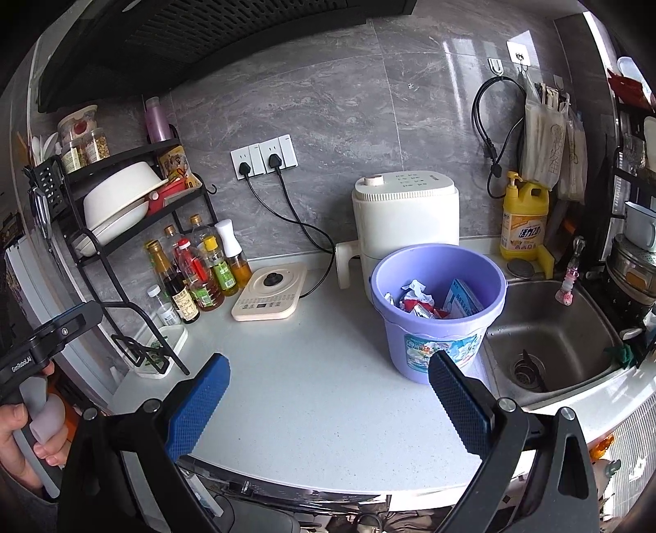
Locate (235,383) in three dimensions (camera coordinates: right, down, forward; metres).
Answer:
(-0.181, 0.201, 0.441)

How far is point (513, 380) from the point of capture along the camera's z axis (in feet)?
1.503

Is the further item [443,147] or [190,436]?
[443,147]

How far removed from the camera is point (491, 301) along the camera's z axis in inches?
11.98

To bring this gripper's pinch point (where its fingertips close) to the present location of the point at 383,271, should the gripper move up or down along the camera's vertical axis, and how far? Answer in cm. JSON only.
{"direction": "up", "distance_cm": 5.1}

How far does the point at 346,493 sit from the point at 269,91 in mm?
811

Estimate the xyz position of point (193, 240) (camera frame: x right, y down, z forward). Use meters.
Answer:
(-0.396, -0.119, 0.664)

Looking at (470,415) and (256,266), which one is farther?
(256,266)

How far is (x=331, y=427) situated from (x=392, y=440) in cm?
9.6

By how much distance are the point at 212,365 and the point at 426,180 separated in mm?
470

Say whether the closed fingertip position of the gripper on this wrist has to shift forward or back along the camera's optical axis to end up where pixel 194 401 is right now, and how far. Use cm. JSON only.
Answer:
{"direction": "back", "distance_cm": 5.6}

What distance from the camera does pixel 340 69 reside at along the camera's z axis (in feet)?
1.439

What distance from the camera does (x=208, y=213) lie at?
27.57 inches

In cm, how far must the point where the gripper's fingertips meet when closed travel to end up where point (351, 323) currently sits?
40.4

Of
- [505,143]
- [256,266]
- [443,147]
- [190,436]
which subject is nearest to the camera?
[190,436]

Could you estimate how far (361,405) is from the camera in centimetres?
36.2

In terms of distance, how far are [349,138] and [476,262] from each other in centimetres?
41.1

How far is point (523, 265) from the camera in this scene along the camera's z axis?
522 millimetres

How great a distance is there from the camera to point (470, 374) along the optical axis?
35.4 cm

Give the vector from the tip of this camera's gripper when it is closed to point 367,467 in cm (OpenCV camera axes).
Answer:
(5.2, 21.8, 14.4)

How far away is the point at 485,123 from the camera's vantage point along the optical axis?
1.450ft

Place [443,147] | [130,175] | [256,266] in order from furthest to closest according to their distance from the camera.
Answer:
[256,266] → [443,147] → [130,175]

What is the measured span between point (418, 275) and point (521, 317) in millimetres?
410

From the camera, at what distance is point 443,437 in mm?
281

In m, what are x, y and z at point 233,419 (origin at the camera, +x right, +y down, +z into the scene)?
(-0.167, 0.243, 0.373)

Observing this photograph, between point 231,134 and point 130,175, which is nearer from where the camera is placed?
point 130,175

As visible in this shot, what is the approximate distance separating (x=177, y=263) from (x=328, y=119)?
0.575 m
